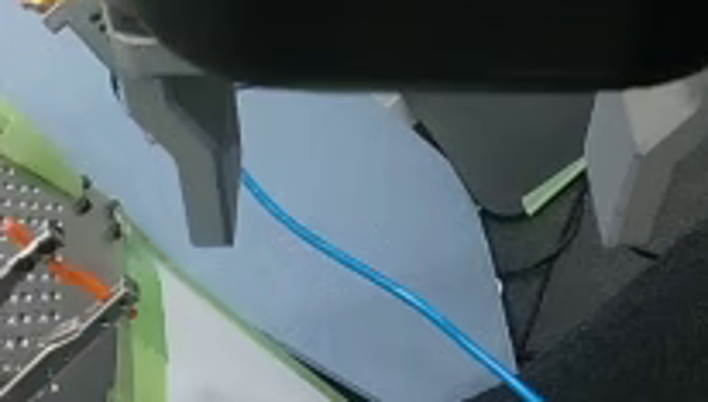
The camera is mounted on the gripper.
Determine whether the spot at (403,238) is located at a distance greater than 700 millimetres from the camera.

yes

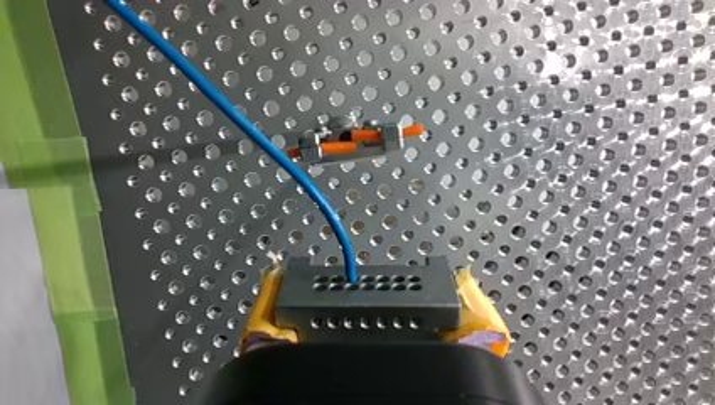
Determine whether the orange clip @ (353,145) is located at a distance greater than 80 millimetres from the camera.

yes

